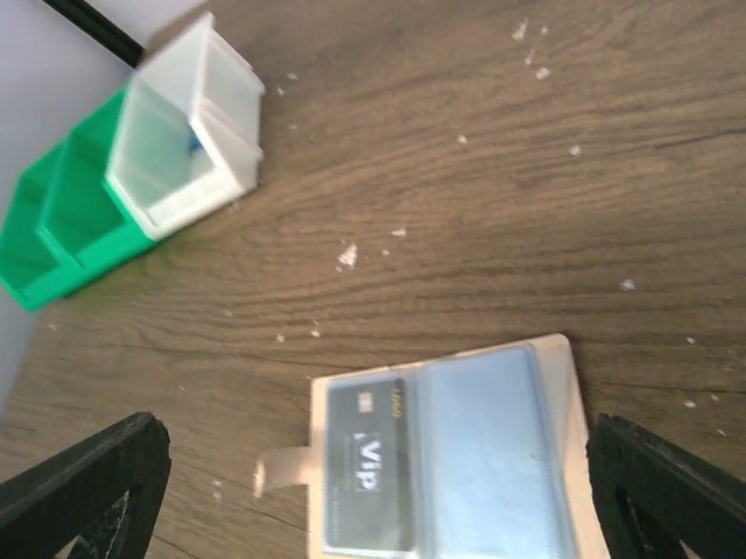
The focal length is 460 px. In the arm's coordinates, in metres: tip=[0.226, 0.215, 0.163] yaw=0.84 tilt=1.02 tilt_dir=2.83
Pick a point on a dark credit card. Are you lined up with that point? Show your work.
Dark credit card: pixel (368, 480)
Where the gripper would land if it went straight down: (553, 474)
Offset right in the picture: about -0.098 m
Offset up in the picture: about 0.000 m
Picture right, in the arm's axes = (cos(yaw), sin(yaw)) = (cos(0.84), sin(0.84)) = (0.667, 0.745)
Picture up, in the arm's axes = (-sin(yaw), cos(yaw)) = (-0.745, 0.667)
Move = offset right * picture right + offset up * picture up = -0.098 * (0.667, 0.745) + 0.000 * (-0.745, 0.667) = (-0.065, -0.073) m
Goal = tip + move = (0.226, 0.215) + (-0.065, -0.073) = (0.161, 0.142) m
Distance to move = sqrt((-0.065)^2 + (-0.073)^2) = 0.098 m
Lined up (within 0.02 m)? 0.098 >= 0.02, so no
